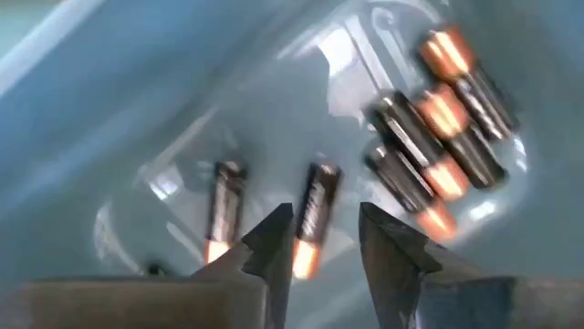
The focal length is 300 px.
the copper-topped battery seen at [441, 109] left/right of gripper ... right
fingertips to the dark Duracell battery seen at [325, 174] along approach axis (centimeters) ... 1.3
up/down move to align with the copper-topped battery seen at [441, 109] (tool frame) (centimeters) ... 3.8 up
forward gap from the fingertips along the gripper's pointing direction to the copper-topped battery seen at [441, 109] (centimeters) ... 1.0
